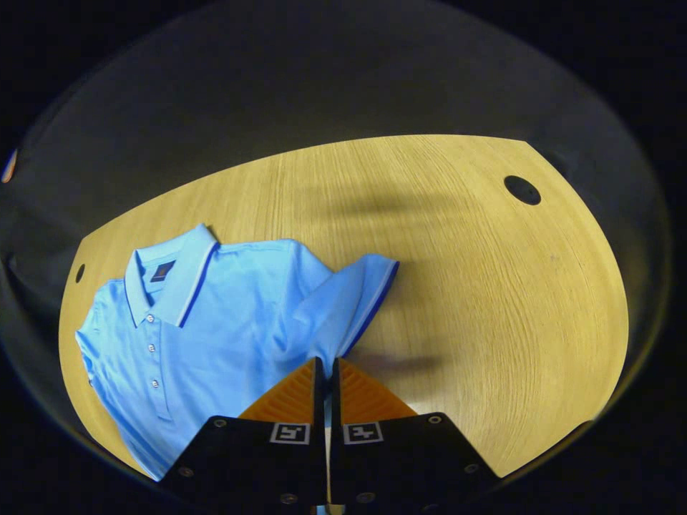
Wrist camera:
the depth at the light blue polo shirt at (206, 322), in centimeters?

16.5 cm

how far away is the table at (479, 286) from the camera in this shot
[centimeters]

16.1 cm

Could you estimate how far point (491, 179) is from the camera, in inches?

8.6 in

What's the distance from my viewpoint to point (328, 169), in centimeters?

25.1 cm

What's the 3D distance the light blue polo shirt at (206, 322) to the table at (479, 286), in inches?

9.1 in

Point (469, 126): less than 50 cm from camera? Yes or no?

Yes

